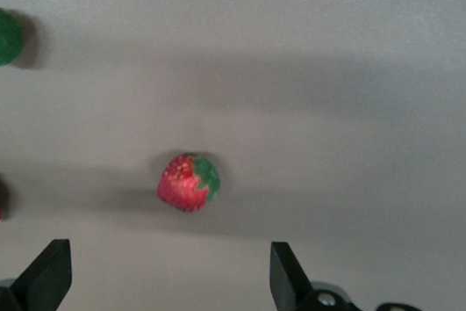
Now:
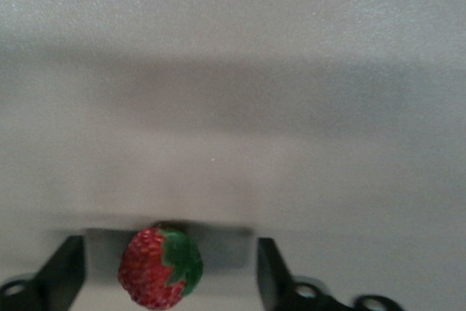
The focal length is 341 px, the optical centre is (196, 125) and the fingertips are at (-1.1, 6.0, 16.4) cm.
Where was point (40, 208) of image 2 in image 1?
[100, 145]
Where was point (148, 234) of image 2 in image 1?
[181, 158]
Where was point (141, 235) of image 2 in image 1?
[176, 158]
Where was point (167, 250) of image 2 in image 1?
[195, 167]
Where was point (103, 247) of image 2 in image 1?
[148, 172]
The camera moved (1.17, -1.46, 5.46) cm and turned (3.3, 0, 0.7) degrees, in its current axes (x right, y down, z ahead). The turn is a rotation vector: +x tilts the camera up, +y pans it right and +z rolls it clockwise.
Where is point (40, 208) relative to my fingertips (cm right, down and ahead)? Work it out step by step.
In image 1: (100, 145)
Lens distortion: small
With the camera's turn undone = (100, 145) rotated by (-3.3, 0, -0.7) degrees = (100, 166)
Shift in x = 100 - 40 = 60 px
Pixels from centre = 100 - 196 = -96 px
Depth = (focal length × move right - pixels from centre × move ahead) / shift = (341 × 1.17 - (-96) × 5.46) / 60 = (398.97 - (-524.16)) / 60 = 923.13 / 60 = 15.4 cm
Right of the camera = (x - centre x) × depth / focal length = (40 - 196) × 15.4 / 341 = -7.0 cm
Down from the camera = (y - centre y) × depth / focal length = (208 - 125) × 15.4 / 341 = 3.7 cm
From the fingertips = (right, down, depth) - fingertips = (-7.0, 3.7, 15.4) - (-1.1, 6.0, 16.4) = (-5.9, -2.3, -1.0) cm
Between the fingers? no
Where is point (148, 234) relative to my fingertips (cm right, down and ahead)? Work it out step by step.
In image 1: (181, 158)
Lens distortion: small
With the camera's turn undone = (181, 158) rotated by (-3.3, 0, -0.7) degrees = (181, 178)
Shift in y = 178 - 234 = -56 px
Pixels from centre = 178 - 125 = 53 px
Depth = (focal length × move down - pixels from centre × move ahead) / shift = (341 × (-1.46) - 53 × 5.46) / (-56) = (-497.86 - 289.38) / (-56) = -787.24 / (-56) = 14.1 cm
Right of the camera = (x - centre x) × depth / focal length = (148 - 196) × 14.1 / 341 = -2.0 cm
Down from the camera = (y - centre y) × depth / focal length = (234 - 125) × 14.1 / 341 = 4.5 cm
From the fingertips = (right, down, depth) - fingertips = (-2.0, 4.5, 14.1) - (-1.1, 6.0, 16.4) = (-0.9, -1.5, -2.3) cm
Between the fingers? maybe
